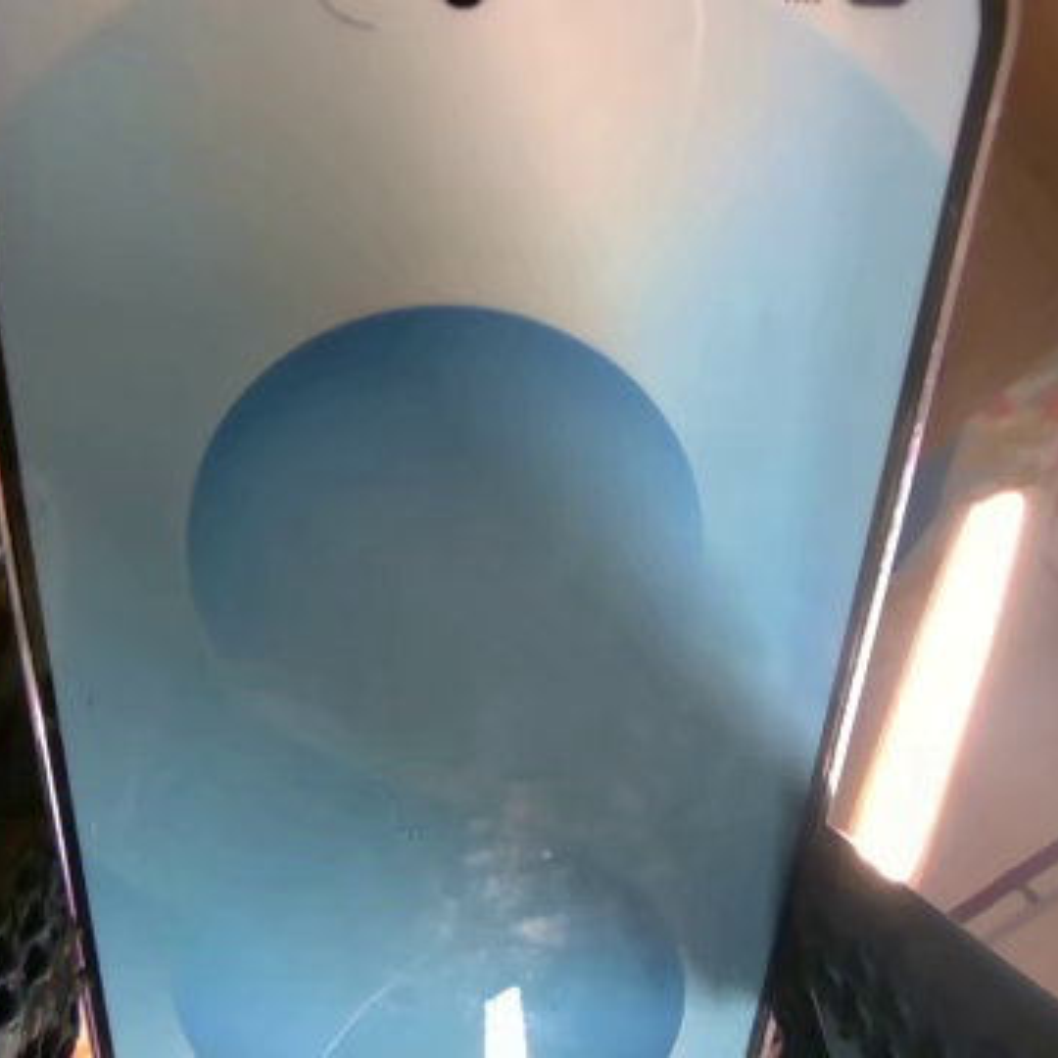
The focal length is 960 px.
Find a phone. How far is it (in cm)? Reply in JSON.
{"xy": [465, 274], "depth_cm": 6.7}
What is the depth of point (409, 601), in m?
0.08
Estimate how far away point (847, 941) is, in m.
0.08
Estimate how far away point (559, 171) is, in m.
0.06
